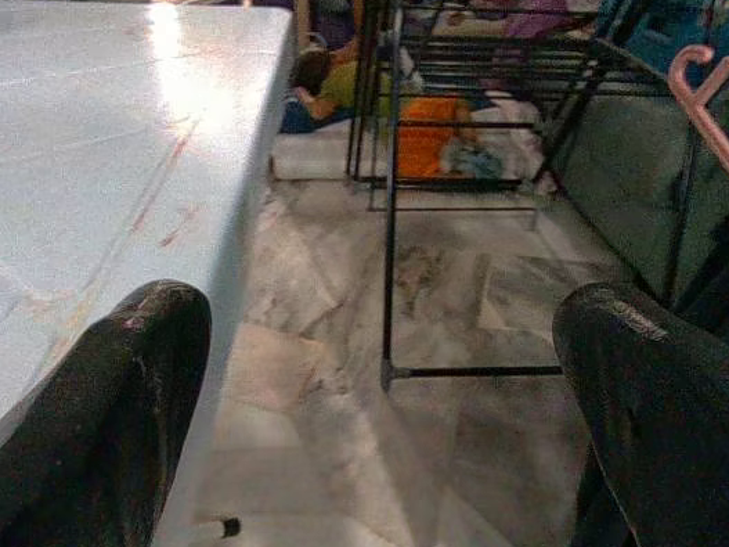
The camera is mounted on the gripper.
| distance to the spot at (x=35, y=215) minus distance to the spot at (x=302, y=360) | -925 mm |
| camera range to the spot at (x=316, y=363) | 1149 mm |
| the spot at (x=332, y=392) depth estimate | 1091 mm |
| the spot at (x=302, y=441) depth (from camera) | 997 mm |
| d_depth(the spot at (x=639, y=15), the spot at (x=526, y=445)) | 281 mm |
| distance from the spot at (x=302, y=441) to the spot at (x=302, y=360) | 196 mm |
